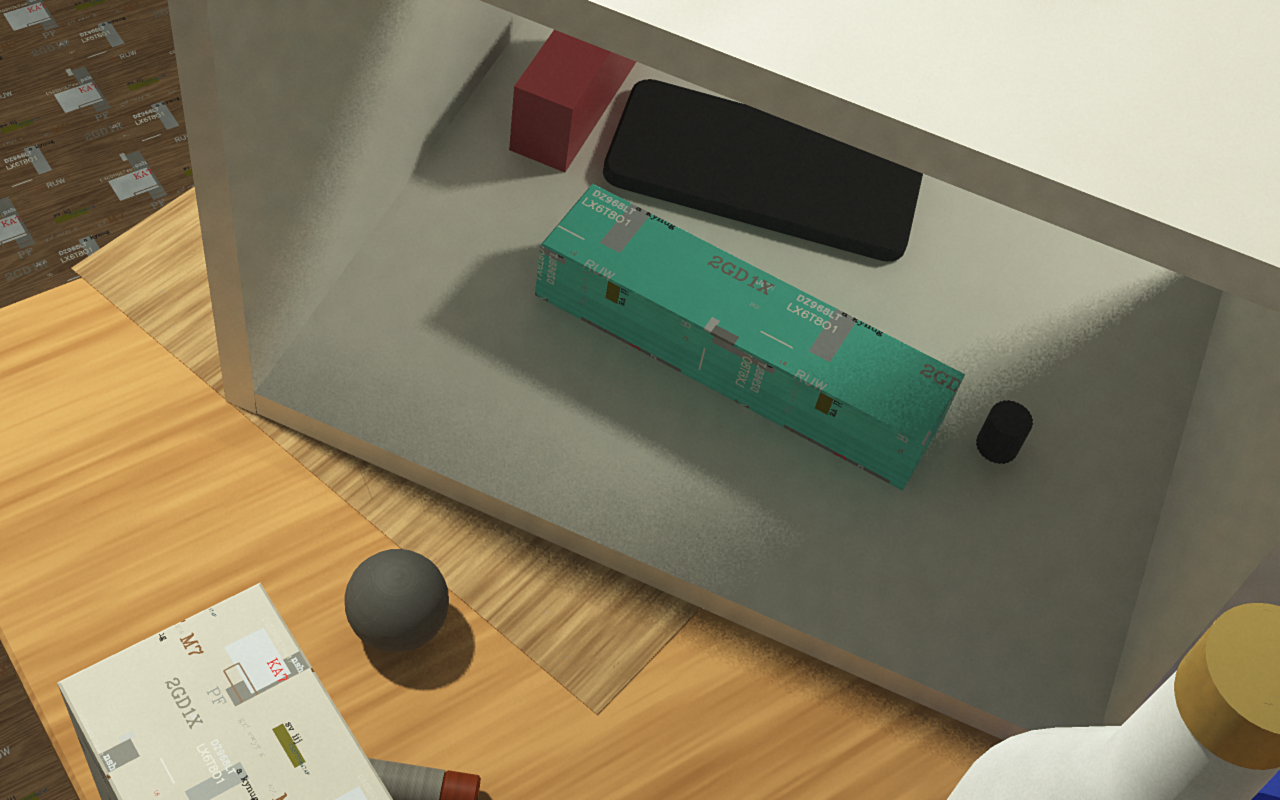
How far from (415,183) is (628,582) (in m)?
0.22

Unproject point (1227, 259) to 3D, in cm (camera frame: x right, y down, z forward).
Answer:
(15.3, -3.7, 43.2)

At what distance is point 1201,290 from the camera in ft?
2.58

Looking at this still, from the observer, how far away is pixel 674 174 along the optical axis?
779mm

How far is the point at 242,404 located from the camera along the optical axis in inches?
27.57

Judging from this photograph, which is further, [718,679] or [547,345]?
[547,345]

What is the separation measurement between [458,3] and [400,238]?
10.7cm

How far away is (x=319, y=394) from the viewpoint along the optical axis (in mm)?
693

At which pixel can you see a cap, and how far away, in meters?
(1004, 431), 0.698 meters

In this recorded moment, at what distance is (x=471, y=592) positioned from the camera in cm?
66.5

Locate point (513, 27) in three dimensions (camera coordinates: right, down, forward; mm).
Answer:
(-63, -185, 825)

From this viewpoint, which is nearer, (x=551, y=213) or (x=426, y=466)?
(x=426, y=466)

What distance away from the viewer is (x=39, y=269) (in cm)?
185.9

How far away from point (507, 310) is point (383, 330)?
55mm

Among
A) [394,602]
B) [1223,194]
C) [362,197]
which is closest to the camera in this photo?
[1223,194]

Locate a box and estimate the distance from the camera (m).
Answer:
(747, 335), 0.693 m

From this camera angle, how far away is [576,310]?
729 millimetres

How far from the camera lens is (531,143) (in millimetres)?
776

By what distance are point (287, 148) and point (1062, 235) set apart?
379 mm
